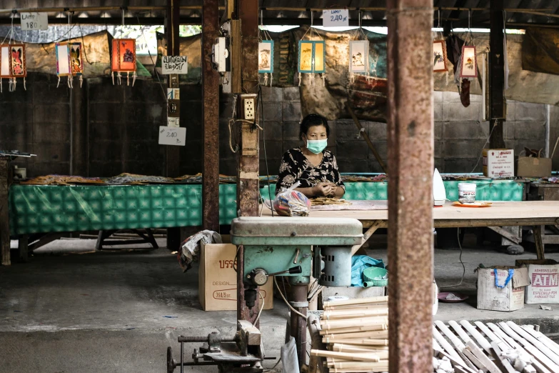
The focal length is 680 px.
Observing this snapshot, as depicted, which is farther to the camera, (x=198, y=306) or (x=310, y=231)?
(x=198, y=306)

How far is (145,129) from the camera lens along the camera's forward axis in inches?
483

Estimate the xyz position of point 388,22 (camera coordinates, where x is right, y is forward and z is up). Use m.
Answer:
(0.47, 2.91, 0.70)

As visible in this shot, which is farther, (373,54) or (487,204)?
(373,54)

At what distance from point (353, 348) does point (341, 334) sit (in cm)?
13

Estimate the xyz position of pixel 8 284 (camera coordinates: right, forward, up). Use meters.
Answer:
(-3.05, 7.66, -1.10)

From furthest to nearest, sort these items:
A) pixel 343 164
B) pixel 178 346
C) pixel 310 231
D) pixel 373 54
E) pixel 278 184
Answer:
pixel 343 164 > pixel 373 54 > pixel 278 184 > pixel 178 346 > pixel 310 231

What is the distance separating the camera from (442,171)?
1261 cm

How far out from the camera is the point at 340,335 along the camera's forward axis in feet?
13.5

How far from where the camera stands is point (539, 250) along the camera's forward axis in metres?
7.15

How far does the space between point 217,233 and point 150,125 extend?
19.4 feet

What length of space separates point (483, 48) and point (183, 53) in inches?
187

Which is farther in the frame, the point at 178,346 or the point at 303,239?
the point at 178,346

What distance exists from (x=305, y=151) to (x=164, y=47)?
177 inches

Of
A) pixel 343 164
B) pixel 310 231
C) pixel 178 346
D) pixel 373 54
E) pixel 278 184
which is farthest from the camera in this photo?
pixel 343 164

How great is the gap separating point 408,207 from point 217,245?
12.4ft

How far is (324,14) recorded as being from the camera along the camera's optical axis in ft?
29.7

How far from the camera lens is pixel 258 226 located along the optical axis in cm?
424

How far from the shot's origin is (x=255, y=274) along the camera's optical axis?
4.25 metres

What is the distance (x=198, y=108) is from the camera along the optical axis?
1222 cm

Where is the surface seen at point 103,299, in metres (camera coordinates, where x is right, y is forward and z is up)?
(-1.80, 6.95, -1.16)

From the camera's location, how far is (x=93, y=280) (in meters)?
7.93

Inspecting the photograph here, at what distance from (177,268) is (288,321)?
4038 mm
